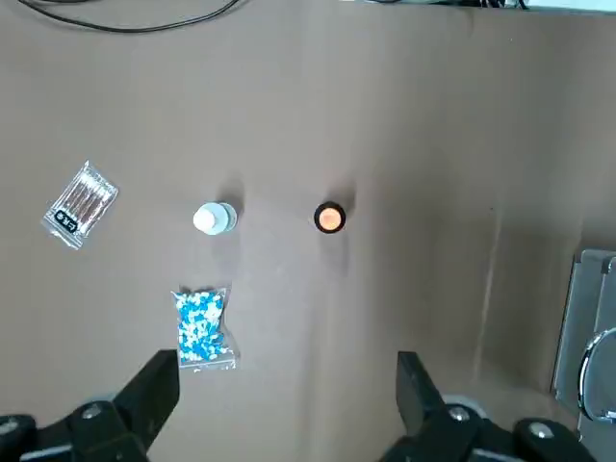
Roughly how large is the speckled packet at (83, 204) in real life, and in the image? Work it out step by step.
Physical span ≈ 12.6 cm
Edges: (58, 236), (104, 178)
Apparent span = √((104 − 58)² + (236 − 178)²) = 74 px
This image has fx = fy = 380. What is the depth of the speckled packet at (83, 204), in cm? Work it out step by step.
Depth = focal length × physical span ÷ apparent span = 380 × 12.6 ÷ 74 = 64.7 cm
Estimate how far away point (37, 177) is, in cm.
60.9
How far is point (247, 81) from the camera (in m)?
0.581
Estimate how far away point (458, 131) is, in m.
0.572
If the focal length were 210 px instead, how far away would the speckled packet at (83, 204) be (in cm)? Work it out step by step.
Depth = focal length × physical span ÷ apparent span = 210 × 12.6 ÷ 74 = 35.8 cm
